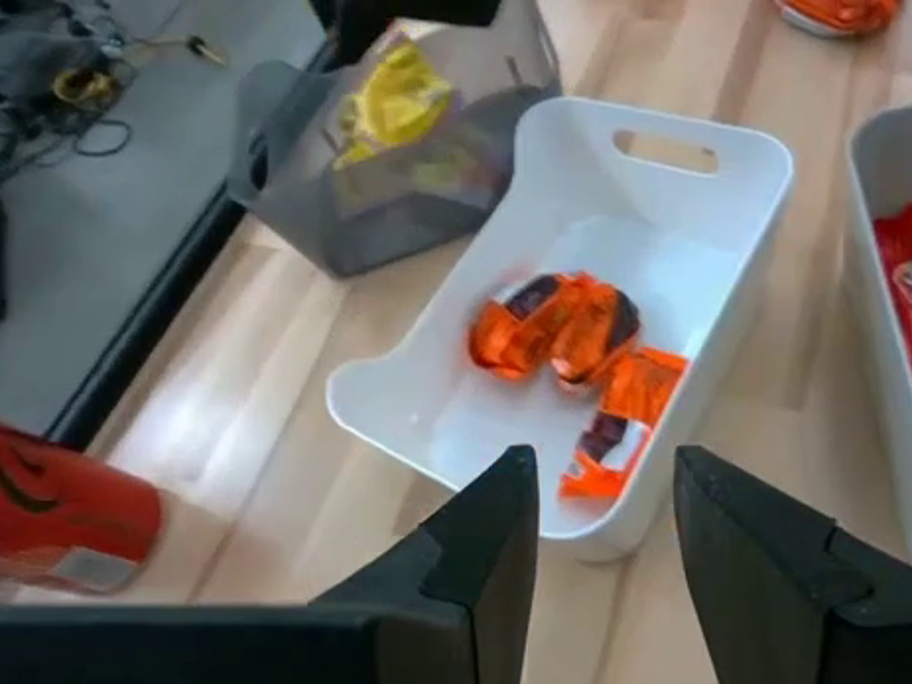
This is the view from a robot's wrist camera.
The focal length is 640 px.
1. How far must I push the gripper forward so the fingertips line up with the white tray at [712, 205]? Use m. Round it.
The white tray at [712, 205] is 0.23m ahead.
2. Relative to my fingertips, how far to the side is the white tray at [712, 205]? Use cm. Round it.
7cm right to line up with the white tray at [712, 205].
